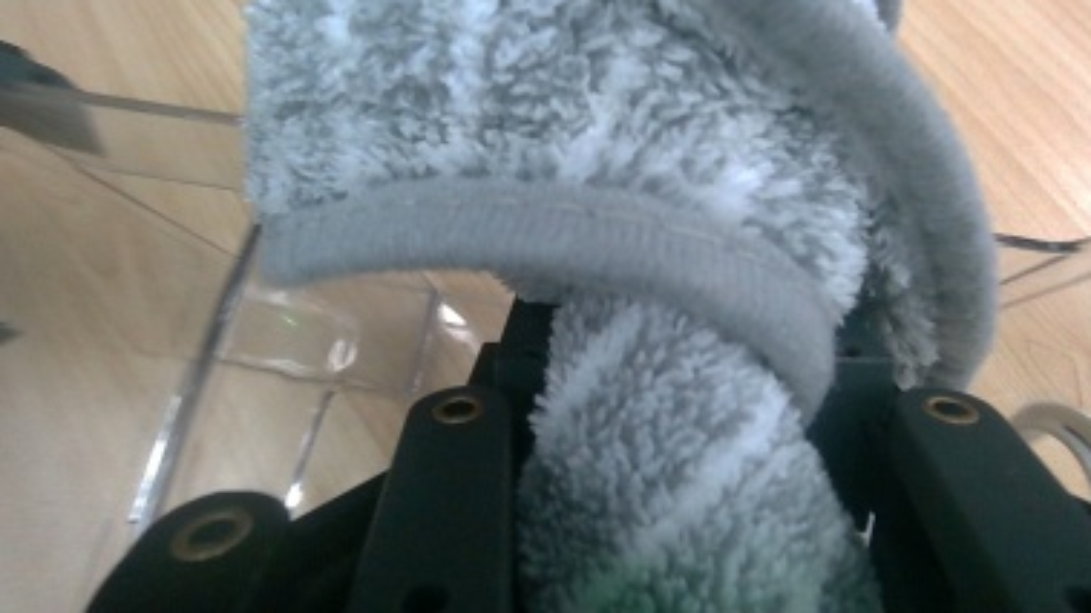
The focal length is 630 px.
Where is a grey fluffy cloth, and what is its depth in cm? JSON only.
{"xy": [603, 110], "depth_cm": 6.8}
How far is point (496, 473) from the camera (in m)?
0.063
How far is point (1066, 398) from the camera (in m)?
0.238
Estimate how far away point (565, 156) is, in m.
0.069
